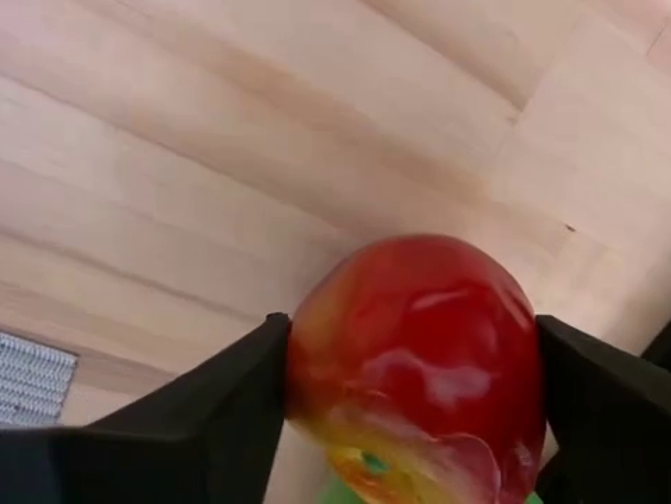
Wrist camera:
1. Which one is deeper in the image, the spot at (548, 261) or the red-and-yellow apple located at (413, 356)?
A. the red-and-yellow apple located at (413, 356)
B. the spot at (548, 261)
B
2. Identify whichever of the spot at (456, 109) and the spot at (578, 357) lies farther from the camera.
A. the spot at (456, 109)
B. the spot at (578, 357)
A
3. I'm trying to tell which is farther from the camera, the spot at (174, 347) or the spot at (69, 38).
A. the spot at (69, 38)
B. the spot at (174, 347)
B
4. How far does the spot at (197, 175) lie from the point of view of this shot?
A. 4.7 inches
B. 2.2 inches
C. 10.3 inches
A
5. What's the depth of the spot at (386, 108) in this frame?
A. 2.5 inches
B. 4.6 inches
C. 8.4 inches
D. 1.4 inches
B
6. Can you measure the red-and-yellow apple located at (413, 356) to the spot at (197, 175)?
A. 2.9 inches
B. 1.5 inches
A
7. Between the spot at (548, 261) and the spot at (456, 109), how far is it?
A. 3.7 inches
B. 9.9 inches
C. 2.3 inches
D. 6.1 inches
C
